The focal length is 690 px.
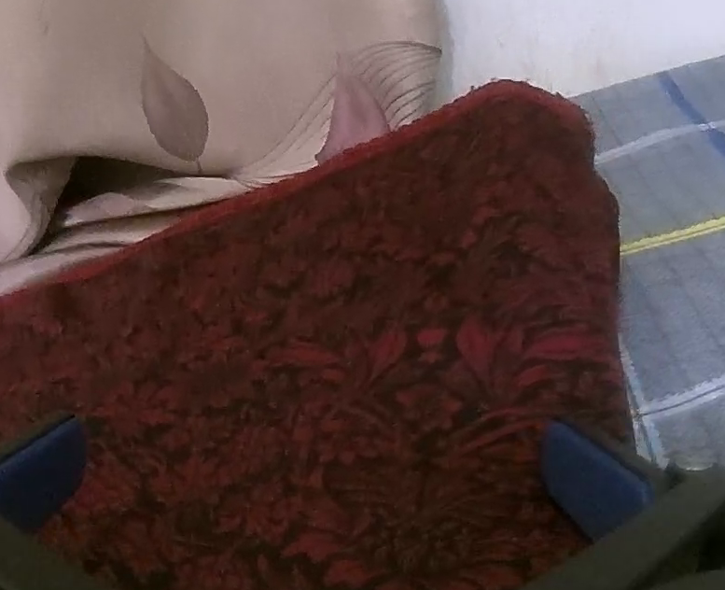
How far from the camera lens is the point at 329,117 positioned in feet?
1.623

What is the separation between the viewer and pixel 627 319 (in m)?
0.244

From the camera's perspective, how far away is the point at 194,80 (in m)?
0.498

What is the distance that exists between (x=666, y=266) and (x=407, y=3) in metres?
0.270

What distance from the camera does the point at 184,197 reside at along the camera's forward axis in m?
0.500

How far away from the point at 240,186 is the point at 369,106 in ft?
0.357

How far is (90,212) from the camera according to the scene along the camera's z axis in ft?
1.712

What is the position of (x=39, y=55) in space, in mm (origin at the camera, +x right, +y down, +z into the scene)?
(-225, -166, 423)

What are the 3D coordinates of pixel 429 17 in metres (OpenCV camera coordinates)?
(0.048, -0.188, 0.441)

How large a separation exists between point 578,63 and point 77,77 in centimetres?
35.9

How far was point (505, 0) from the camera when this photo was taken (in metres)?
0.444

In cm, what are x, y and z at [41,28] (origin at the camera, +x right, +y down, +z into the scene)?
(-22.2, -18.4, 41.5)

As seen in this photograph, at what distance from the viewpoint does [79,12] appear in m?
0.427

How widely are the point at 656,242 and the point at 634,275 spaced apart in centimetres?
2.8

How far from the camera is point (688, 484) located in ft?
0.269

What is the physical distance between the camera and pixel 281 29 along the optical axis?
0.474 meters

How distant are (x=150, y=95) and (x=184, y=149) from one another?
0.164 ft

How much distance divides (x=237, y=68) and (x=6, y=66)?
0.573 feet
